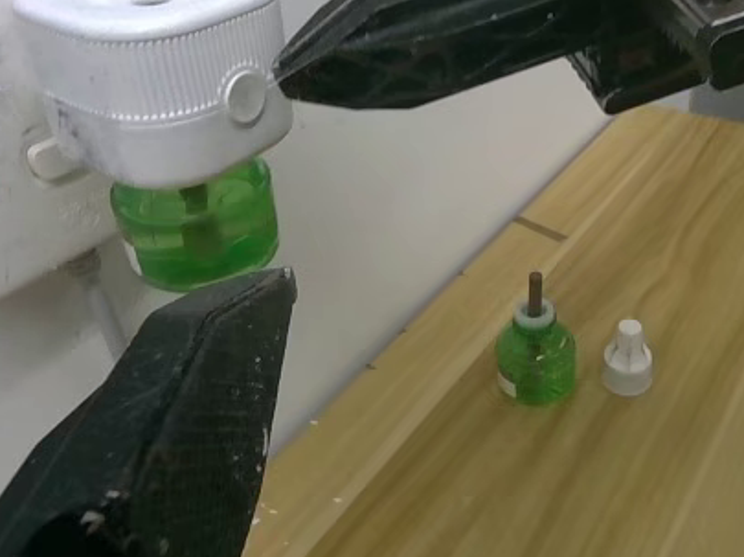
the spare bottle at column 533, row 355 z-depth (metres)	0.396
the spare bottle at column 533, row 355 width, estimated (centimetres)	4.3
